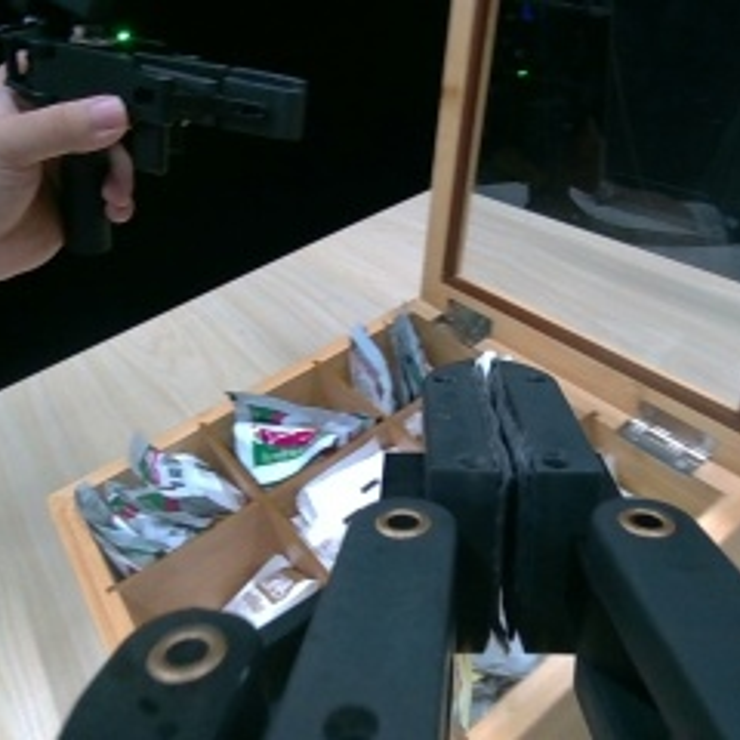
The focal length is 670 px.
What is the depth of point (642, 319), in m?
0.305
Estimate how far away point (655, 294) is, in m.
0.298
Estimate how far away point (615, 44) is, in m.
0.287
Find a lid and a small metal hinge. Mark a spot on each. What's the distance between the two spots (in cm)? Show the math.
Lid: pixel (664, 143), depth: about 28.0 cm
Small metal hinge: pixel (676, 442), depth: about 28.9 cm
Offset in the image plane: about 12.7 cm
Depth offset = 28.9 - 28.0 = 0.9 cm
Total distance = sqrt(offset in the image plane^2 + depth offset^2) = sqrt(12.7^2 + 0.9^2) = 12.7 cm
